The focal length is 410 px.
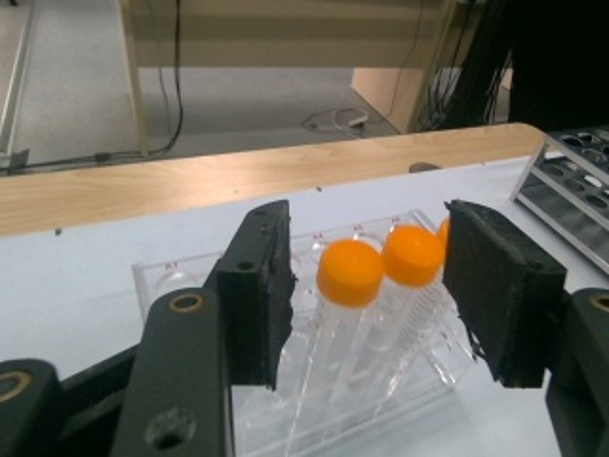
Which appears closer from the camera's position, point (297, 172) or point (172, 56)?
point (297, 172)

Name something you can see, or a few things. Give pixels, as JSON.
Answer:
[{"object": "clear rack", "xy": [210, 271]}]

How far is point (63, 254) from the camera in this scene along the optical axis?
27.6 cm

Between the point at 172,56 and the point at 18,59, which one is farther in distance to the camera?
the point at 18,59

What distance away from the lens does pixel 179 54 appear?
1310 mm

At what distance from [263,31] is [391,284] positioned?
141.0 cm

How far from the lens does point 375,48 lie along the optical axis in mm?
1532

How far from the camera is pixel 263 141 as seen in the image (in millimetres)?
1718

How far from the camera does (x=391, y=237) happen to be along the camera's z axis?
5.63 inches

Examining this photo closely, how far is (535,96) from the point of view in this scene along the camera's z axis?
1.255 meters

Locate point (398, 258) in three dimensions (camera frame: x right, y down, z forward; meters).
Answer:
(0.032, 0.010, 0.138)

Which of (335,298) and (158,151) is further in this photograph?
(158,151)

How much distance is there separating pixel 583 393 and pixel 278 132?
1.788 meters

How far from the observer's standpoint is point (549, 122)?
47.55 inches

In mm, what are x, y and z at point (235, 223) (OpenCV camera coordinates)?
(-52, -4, 318)

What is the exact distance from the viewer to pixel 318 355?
0.531 feet

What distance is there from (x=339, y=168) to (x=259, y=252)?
35.6 cm

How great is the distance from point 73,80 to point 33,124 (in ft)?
1.362
